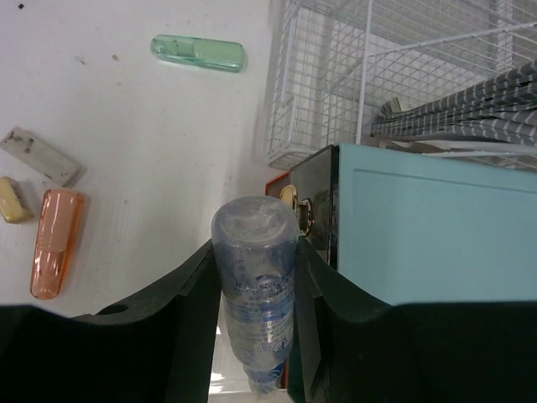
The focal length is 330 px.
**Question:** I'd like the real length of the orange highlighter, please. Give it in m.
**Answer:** Probably 0.086 m.

